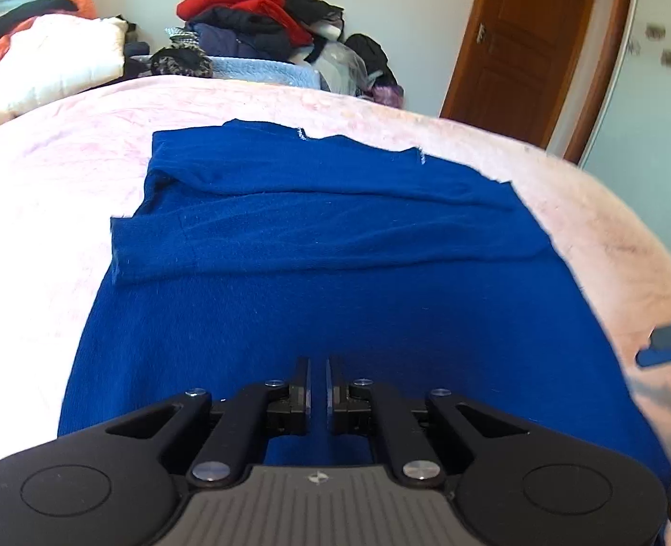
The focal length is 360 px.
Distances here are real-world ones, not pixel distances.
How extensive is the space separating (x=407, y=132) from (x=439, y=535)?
61.6 centimetres

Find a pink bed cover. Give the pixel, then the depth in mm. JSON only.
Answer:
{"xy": [59, 162], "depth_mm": 291}

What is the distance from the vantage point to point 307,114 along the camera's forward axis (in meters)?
0.531

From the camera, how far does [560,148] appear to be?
7.261ft

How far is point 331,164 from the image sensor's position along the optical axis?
0.366 meters

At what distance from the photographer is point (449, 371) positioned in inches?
7.85

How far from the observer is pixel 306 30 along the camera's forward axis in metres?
1.579

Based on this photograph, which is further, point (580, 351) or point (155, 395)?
point (580, 351)

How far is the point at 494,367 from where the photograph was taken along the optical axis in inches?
8.17

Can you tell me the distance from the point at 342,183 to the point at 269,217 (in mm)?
95

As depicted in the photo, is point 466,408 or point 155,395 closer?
point 466,408

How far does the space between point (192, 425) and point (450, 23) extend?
2.570m

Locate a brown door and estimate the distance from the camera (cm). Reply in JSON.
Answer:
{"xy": [527, 48], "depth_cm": 184.2}

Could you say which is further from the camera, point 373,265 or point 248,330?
point 373,265

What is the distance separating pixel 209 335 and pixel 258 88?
1.970 feet

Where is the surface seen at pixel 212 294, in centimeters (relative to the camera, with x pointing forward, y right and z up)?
(20.4, -7.3, -1.3)

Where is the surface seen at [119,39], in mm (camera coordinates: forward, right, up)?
(512, -430, 480)

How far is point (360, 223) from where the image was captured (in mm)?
294

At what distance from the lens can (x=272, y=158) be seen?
35.0 centimetres
